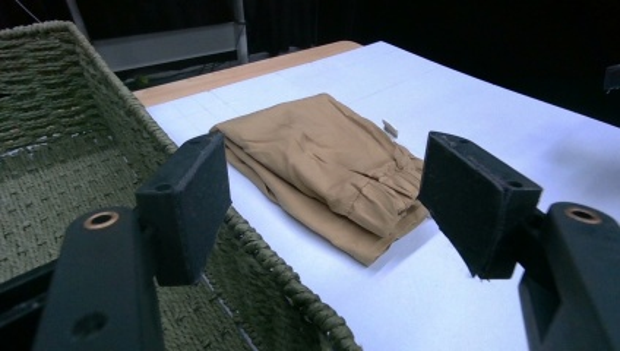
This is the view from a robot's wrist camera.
Query: The garment at x=328, y=171 or the basket at x=51, y=146: which one is nearer the camera?
Result: Weighing the garment at x=328, y=171 against the basket at x=51, y=146 for camera distance, the nearer is the garment.
Query: Of the spot at x=435, y=205 and the spot at x=122, y=145, which lies nearer to the camera?
Result: The nearer to the camera, of the spot at x=435, y=205 and the spot at x=122, y=145, is the spot at x=435, y=205.
Query: Say the depth of the spot at x=164, y=122. Round it.
Result: The distance from the camera to the spot at x=164, y=122 is 15in.
Query: What's the range from the camera to the spot at x=24, y=220? Round it.
Result: The spot at x=24, y=220 has a depth from the camera of 10in.
Query: Okay, the spot at x=318, y=78 versus the spot at x=89, y=136: which one's closer to the camera?
Result: Checking the spot at x=318, y=78 against the spot at x=89, y=136, the one with less depth is the spot at x=89, y=136.
Query: How far is it from the spot at x=318, y=78 over to the garment at x=328, y=171? Round it.
Result: The straight-line distance between the spot at x=318, y=78 and the garment at x=328, y=171 is 11in.
Query: Tell me the distance from the viewpoint to the spot at x=63, y=122. Round it.
Result: The camera is separated from the spot at x=63, y=122 by 13in.
